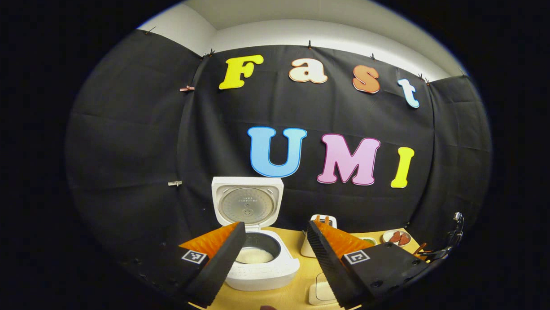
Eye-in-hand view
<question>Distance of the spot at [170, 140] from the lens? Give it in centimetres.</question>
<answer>76 cm.</answer>
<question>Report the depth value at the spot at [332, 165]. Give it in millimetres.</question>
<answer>739 mm.</answer>
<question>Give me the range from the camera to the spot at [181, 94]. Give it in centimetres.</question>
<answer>77 cm.</answer>
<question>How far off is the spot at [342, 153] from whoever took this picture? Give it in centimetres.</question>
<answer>72 cm.</answer>
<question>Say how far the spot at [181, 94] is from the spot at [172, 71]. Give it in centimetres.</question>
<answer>22 cm.</answer>
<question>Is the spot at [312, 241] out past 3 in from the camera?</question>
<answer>Yes.</answer>
